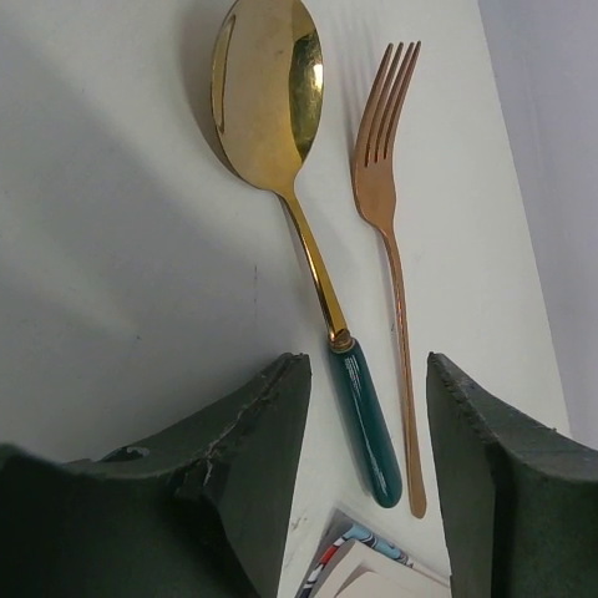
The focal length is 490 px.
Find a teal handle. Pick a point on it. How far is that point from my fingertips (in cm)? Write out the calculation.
Where the fingertips would meet: at (362, 363), depth ≈ 14.9 cm
Teal handle: at (374, 447), depth ≈ 18.2 cm
Ahead = object depth − fingertip depth = 18.2 − 14.9 = 3.3 cm
Right of the fingertips ≈ 0.5 cm
Down from the fingertips ≈ 3.6 cm
Distance = √(ahead² + right² + down²) = √(3.3² + 0.5² + 3.6²) = 4.9 cm
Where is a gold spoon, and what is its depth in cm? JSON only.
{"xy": [268, 52], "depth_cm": 11.0}
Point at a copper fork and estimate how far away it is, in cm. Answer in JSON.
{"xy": [370, 168], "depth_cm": 16.7}
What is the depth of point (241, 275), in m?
0.13
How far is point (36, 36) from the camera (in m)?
0.08
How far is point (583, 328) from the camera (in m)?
0.45
